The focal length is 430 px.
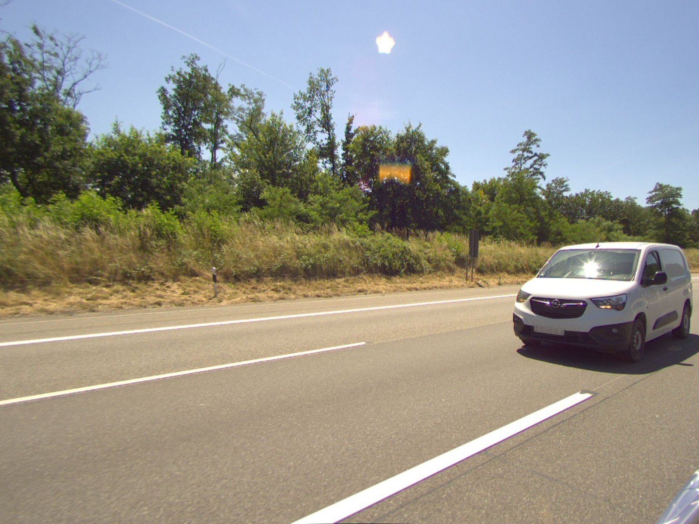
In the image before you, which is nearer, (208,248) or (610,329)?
(610,329)

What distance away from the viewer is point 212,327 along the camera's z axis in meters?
9.38

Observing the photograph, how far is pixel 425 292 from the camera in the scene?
1860 centimetres

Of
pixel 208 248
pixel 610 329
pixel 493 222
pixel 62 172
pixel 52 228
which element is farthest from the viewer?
pixel 493 222

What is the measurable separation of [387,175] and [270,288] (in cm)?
2010

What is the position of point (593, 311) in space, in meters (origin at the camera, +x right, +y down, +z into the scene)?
(3.58, 0.69, 6.28)

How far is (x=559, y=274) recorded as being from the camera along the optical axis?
7.37 m

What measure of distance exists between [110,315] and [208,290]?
3588 mm

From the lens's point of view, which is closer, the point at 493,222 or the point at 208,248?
the point at 208,248

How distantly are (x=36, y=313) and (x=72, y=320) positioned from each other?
1.44m

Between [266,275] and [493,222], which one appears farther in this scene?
[493,222]

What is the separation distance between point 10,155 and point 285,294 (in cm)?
1620

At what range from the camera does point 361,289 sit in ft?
59.0

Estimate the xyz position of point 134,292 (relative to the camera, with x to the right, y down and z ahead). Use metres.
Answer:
(-6.53, 0.88, 13.39)

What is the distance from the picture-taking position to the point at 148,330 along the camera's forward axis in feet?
29.0

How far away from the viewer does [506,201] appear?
4903 centimetres

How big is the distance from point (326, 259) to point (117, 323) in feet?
35.2

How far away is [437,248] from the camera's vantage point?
24.8m

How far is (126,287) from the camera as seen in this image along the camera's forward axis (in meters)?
13.6

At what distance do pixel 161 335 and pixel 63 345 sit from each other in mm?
1542

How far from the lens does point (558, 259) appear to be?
801 cm

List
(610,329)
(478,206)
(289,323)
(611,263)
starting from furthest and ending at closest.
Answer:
(478,206)
(289,323)
(611,263)
(610,329)

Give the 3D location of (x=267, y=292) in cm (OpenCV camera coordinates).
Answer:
(-288, 103, 1540)
